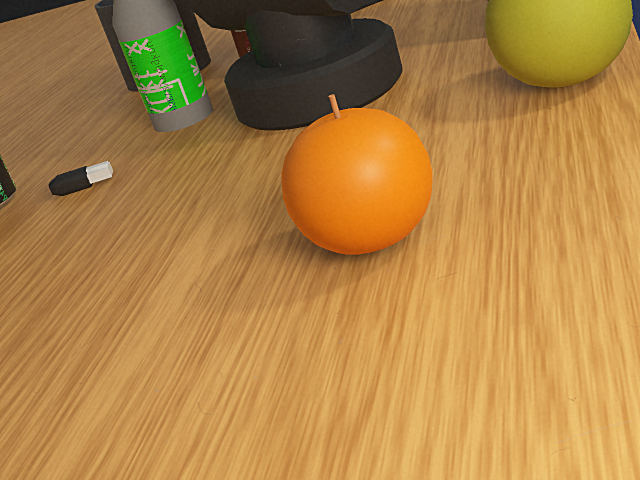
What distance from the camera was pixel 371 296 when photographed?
353mm

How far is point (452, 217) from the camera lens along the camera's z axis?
0.39 meters

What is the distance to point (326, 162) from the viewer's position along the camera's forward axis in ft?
1.15

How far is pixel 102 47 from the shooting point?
0.99m

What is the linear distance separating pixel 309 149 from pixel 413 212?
0.05 m

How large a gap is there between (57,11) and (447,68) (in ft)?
3.14

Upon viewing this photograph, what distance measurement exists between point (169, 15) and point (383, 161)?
12.20 inches

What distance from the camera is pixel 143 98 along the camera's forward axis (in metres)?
0.63

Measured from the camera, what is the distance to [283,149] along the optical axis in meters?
0.53

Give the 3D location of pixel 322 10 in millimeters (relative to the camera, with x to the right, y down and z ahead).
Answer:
(2, -142, 530)

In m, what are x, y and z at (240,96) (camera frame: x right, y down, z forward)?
(-0.052, -0.094, 0.565)

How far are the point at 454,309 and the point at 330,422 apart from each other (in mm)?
70

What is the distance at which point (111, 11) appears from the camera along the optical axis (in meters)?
0.72

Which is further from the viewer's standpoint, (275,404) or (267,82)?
(267,82)

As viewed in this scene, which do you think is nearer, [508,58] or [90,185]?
[508,58]

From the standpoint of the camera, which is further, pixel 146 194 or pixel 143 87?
pixel 143 87

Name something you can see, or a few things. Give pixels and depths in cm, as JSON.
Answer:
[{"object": "plug", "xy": [79, 179], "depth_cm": 56.5}]

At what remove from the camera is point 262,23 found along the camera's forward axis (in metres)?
0.55
